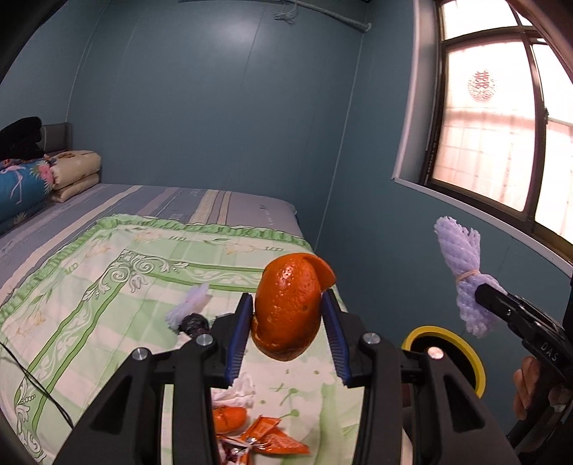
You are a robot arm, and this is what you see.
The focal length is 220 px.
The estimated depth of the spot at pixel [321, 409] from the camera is 28 cm.
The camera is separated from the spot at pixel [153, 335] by 36 cm.
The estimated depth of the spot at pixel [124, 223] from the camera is 75 cm.
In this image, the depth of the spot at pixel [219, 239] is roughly 77 cm.
